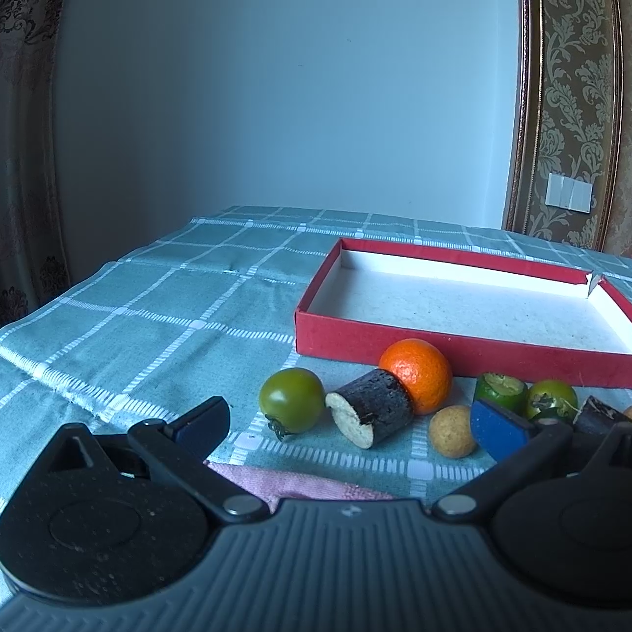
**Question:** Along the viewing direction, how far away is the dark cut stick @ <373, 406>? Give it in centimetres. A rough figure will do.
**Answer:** 17 centimetres from the camera.

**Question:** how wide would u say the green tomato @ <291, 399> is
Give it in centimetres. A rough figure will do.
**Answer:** That'd be about 3 centimetres.

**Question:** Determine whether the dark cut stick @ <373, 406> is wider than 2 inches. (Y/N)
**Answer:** N

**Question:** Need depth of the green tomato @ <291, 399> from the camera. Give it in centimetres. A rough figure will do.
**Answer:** I'd estimate 18 centimetres.

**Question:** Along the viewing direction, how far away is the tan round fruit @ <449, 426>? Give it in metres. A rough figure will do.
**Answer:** That's 0.17 metres.

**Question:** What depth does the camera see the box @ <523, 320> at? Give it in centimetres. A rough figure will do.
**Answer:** About 33 centimetres from the camera.

